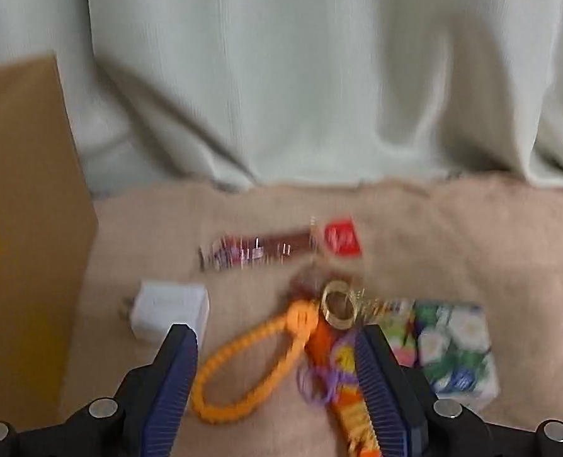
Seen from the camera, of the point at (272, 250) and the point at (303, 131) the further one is the point at (303, 131).
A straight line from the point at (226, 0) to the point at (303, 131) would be 0.152 m long.
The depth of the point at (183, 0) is 0.246 m.
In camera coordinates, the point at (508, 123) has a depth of 0.339 m.
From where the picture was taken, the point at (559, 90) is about 0.338 m away.
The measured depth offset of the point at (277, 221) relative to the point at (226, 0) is 0.098 m.
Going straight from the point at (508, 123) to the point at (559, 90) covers 0.096 m.
